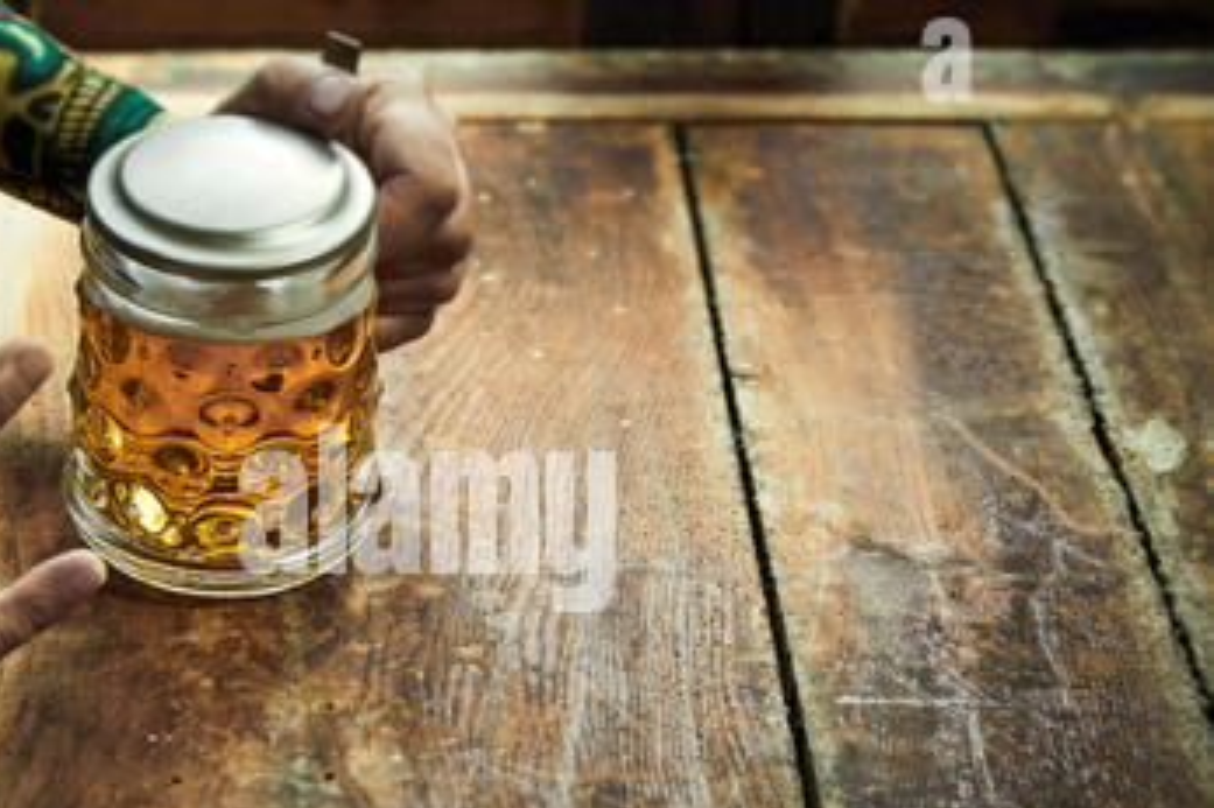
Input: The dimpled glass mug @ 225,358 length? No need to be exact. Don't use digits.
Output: one hundred seventy millimetres
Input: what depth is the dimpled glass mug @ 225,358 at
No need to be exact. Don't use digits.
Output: one thousand thirty-nine millimetres
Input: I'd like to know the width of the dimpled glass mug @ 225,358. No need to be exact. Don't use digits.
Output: one hundred five millimetres
